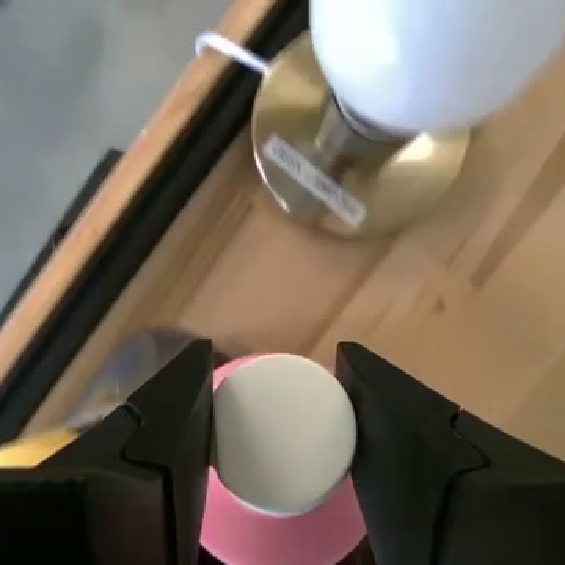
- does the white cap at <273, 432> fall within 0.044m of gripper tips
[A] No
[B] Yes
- B
